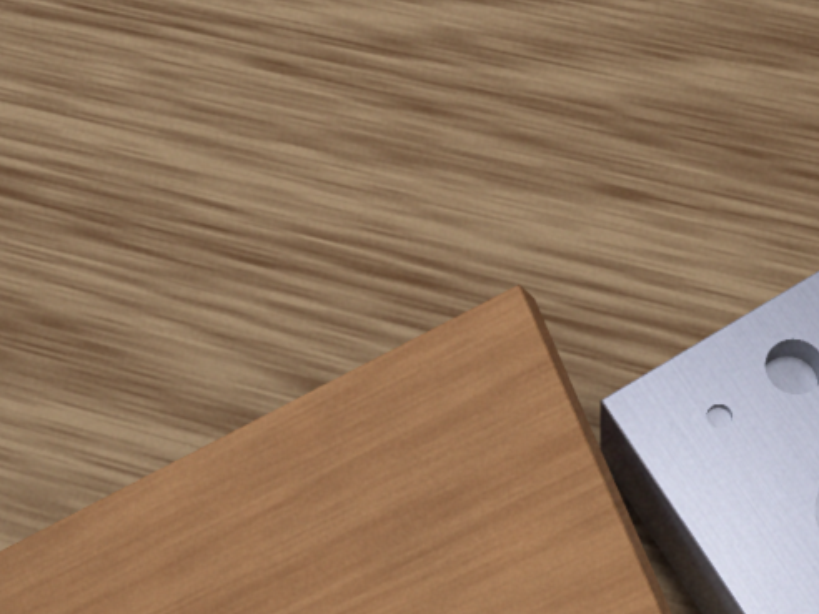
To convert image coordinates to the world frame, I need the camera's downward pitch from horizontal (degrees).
66 deg.
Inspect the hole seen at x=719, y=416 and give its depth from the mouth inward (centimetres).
0.4 centimetres.
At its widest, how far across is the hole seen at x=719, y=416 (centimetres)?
0.8 centimetres.
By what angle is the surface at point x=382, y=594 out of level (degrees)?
16 deg.
